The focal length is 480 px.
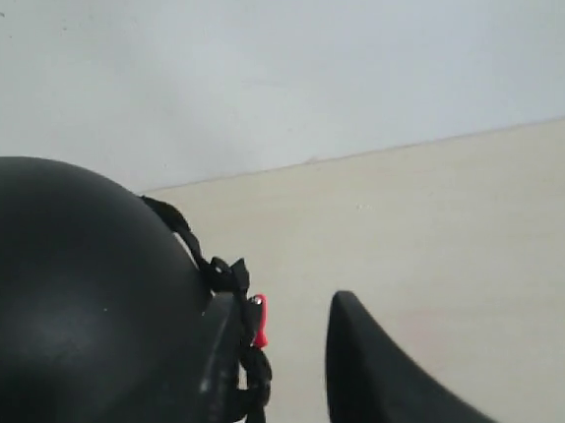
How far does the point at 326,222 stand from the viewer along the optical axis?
624mm

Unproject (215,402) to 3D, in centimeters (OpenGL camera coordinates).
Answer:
(-1.3, -3.6, -9.3)

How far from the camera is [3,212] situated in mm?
185

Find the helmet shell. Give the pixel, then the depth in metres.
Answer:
(72, 296), 0.176 metres

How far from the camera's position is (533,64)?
0.532m

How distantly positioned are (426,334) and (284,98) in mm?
324

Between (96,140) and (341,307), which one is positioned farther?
(96,140)

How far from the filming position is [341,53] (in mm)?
548

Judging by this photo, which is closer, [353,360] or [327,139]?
[353,360]

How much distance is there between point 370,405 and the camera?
3.19 inches

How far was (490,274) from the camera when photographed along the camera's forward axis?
1.648 ft

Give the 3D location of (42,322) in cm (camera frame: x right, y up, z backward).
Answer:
(-8.0, -3.7, -16.6)

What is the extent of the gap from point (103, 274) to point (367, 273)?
40.4 centimetres

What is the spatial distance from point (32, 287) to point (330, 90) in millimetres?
479

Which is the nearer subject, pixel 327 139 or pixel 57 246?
pixel 57 246

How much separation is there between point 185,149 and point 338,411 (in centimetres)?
63.1

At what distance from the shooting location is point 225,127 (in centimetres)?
66.2

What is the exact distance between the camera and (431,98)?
58.4 centimetres
